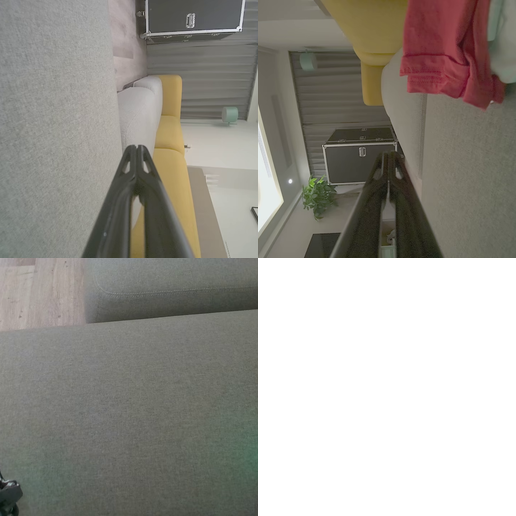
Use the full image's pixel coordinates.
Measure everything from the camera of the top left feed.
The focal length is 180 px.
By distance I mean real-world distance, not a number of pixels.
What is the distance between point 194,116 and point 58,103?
3806 millimetres

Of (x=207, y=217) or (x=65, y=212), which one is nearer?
(x=65, y=212)

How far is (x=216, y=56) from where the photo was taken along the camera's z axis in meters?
3.216

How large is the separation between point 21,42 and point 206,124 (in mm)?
3592

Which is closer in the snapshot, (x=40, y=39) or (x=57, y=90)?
(x=40, y=39)

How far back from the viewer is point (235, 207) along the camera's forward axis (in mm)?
1697

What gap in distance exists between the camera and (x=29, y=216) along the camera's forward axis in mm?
133

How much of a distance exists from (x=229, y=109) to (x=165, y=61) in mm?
1490

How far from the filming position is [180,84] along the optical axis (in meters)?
2.760

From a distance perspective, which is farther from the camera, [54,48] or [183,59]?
[183,59]

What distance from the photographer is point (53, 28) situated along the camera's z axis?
160 mm

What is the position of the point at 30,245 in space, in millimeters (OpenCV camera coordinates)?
(-78, 92, 133)

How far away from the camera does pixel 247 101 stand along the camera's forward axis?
336.5 centimetres

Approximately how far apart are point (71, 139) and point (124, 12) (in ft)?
6.381

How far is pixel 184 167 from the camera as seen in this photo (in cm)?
149.1

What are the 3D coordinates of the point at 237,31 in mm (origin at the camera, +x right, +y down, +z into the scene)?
(1312, -1187, 2078)

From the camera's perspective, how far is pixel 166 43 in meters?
3.306
